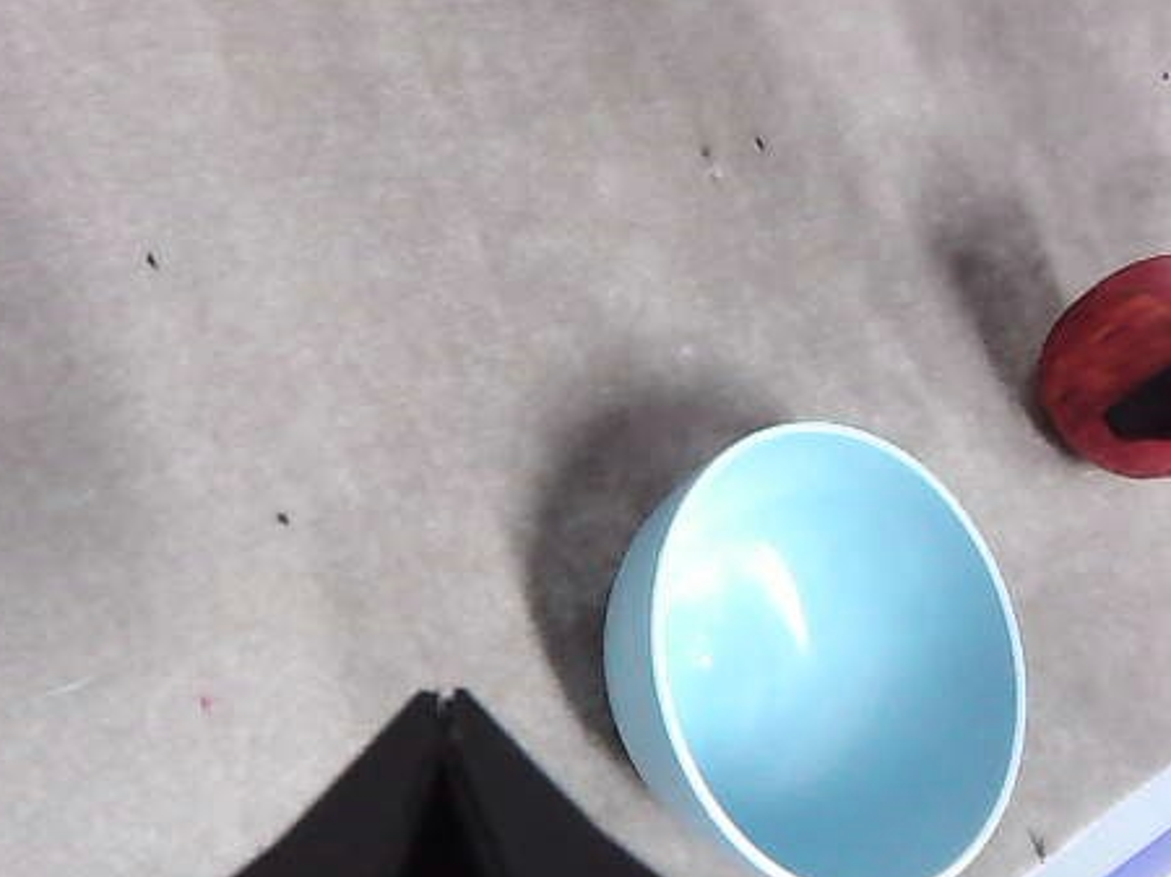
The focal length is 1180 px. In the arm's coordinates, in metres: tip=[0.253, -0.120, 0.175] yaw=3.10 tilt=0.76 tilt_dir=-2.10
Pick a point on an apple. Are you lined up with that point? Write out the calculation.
Apple: at (1164, 305)
Going straight down, the gripper lands at: (151, 816)
Offset right in the picture ≈ 0.301 m
Offset up in the picture ≈ 0.158 m
Picture right, in the arm's axes = (cos(yaw), sin(yaw)) = (cos(3.10), sin(3.10)) = (-0.999, 0.042)
Picture up, in the arm's axes = (-sin(yaw), cos(yaw)) = (-0.042, -0.999)
Move = offset right × picture right + offset up × picture up = 0.301 × (-0.999, 0.042) + 0.158 × (-0.042, -0.999) = (-0.307, -0.145) m
Goal = tip + move = (0.253, -0.120) + (-0.307, -0.145) = (-0.054, -0.265) m
Length of the move = √((-0.307)² + (-0.145)²) = 0.340 m
Lined up (within 0.02 m)? 0.340 ≥ 0.02, so no
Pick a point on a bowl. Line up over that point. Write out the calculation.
Bowl: at (818, 646)
Going straight down, the gripper lands at: (151, 816)
Offset right in the picture ≈ 0.192 m
Offset up in the picture ≈ 0.049 m
Picture right, in the arm's axes = (cos(yaw), sin(yaw)) = (cos(3.10), sin(3.10)) = (-0.999, 0.042)
Picture up, in the arm's axes = (-sin(yaw), cos(yaw)) = (-0.042, -0.999)
Move = offset right × picture right + offset up × picture up = 0.192 × (-0.999, 0.042) + 0.049 × (-0.042, -0.999) = (-0.194, -0.041) m
Goal = tip + move = (0.253, -0.120) + (-0.194, -0.041) = (0.059, -0.161) m
Length of the move = √((-0.194)² + (-0.041)²) = 0.198 m
Already lined up (within 0.02 m)? 0.198 ≥ 0.02, so no
